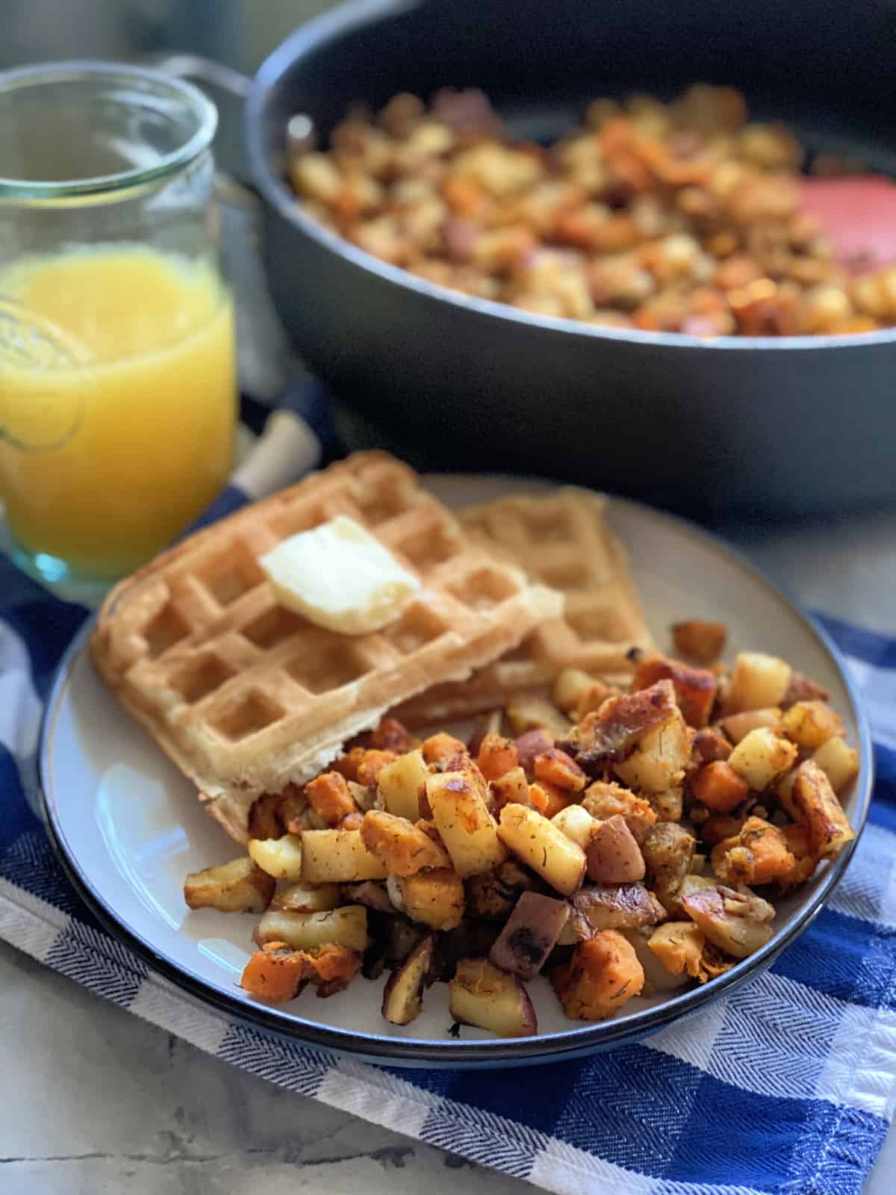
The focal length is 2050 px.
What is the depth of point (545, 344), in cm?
69.9
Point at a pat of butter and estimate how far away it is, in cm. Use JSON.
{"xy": [340, 577], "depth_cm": 67.8}
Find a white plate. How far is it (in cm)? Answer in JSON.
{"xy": [172, 834], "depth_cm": 64.3}
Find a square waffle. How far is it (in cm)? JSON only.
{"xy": [288, 665], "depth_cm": 68.2}
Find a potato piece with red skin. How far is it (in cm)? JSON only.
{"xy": [821, 812], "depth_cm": 60.4}
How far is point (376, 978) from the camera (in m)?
0.593
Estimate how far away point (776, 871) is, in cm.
59.7
